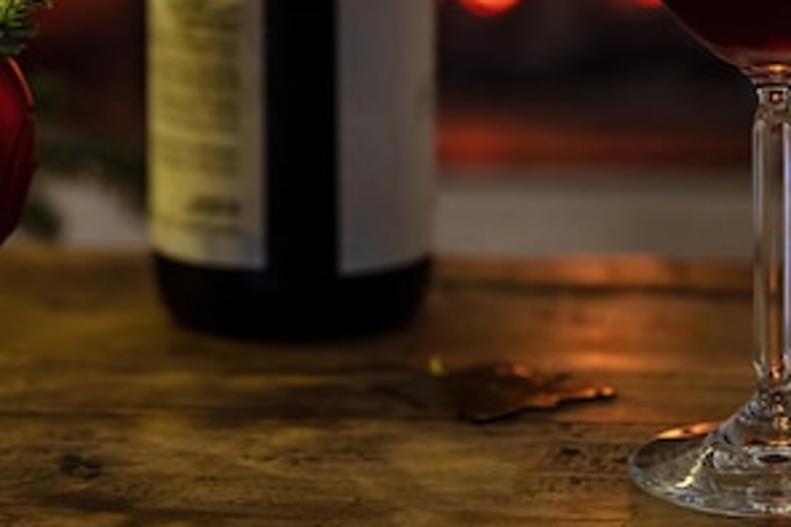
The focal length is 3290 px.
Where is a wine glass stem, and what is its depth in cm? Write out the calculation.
Position in the image: (776, 244)
Edge pixels: (773, 84), (778, 410)
Size in the image = sqrt((778 - 773)^2 + (410 - 84)^2) = 326 px
Physical size: about 7.8 cm
Depth = focal length * physical size / size in the image = 3290 * 7.8 / 326 = 78.7 cm
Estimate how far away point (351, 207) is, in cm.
91.8
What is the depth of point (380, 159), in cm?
92.0
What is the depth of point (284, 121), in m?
0.91
